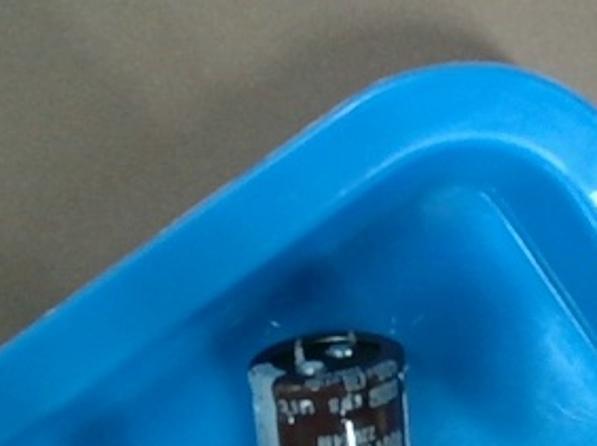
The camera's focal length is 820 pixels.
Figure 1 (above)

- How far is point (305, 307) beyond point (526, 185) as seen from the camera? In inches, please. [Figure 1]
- ~1.0 inches
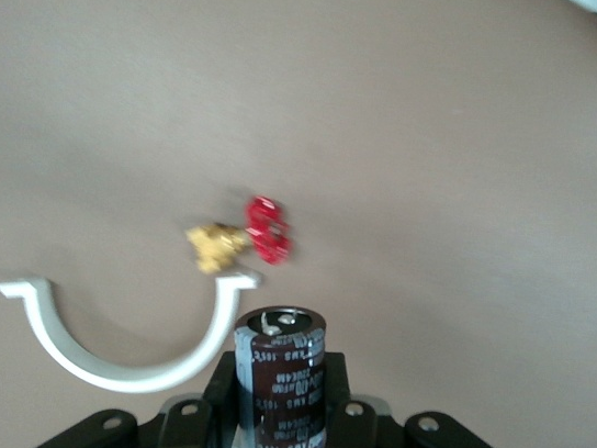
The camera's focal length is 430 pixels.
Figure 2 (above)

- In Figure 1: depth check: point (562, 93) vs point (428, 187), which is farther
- point (428, 187)
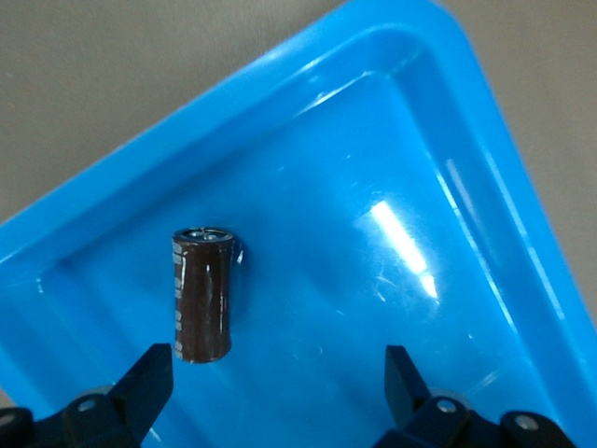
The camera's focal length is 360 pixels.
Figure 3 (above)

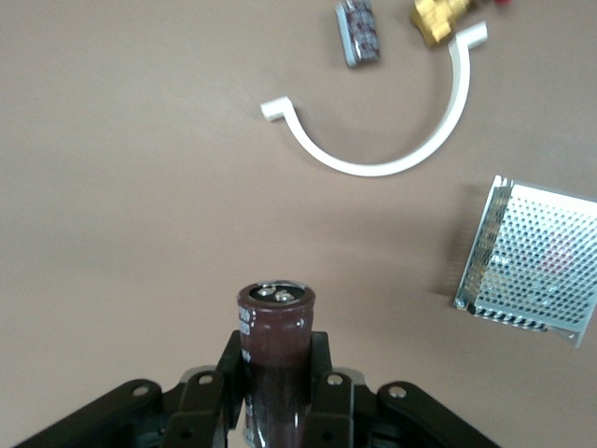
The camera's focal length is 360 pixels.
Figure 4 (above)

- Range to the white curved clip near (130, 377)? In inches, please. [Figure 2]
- ~13.7 inches
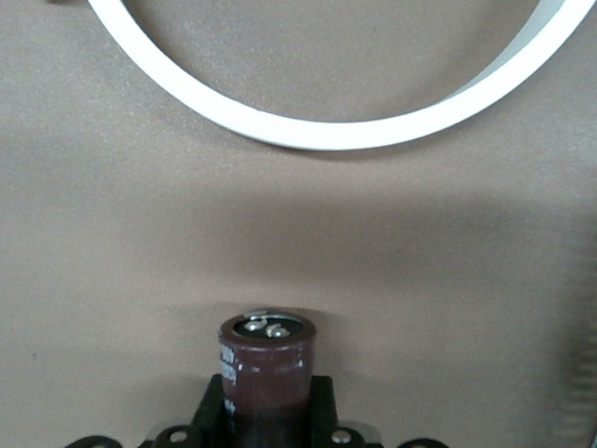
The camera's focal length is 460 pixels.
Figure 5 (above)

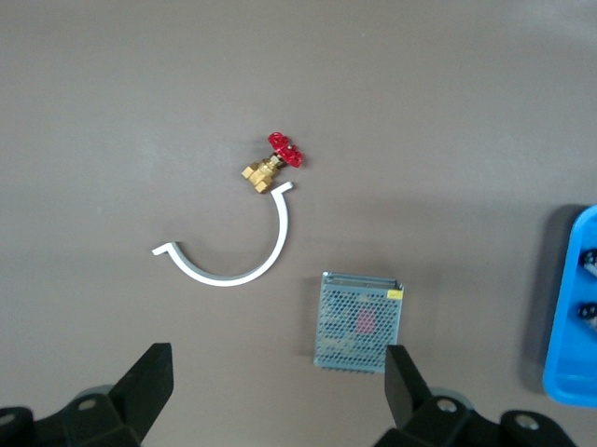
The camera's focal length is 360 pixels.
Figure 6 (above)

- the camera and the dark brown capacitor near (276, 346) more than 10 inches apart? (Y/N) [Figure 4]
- N
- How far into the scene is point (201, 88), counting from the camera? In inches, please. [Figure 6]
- ~18.1 inches
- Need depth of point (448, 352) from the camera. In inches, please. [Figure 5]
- ~6.4 inches
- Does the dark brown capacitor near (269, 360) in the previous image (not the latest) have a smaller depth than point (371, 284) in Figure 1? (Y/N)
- Y
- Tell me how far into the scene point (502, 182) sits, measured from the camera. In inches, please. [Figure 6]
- ~18.3 inches
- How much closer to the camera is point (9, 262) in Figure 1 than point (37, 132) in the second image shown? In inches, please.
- 6.4 inches
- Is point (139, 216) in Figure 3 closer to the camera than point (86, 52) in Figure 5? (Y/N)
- N
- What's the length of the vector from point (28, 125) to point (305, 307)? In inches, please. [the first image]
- ~2.6 inches
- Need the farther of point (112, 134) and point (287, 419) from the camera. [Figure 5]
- point (112, 134)
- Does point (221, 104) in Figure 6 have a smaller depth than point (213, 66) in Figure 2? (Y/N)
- N
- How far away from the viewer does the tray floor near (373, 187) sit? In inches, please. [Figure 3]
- ~7.2 inches
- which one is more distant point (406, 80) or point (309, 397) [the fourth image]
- point (406, 80)
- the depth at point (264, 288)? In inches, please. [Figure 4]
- ~5.6 inches
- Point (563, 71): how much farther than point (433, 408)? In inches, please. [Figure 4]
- ~8.5 inches
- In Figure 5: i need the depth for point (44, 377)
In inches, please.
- ~6.5 inches
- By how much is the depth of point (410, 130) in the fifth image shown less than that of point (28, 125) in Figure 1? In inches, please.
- 1.7 inches
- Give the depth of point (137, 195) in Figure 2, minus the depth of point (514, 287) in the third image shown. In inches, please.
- 6.3 inches
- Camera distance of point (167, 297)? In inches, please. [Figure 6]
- ~19.5 inches
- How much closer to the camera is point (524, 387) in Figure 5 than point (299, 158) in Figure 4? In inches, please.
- 7.3 inches
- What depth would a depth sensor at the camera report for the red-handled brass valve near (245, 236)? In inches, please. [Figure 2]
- ~12.7 inches
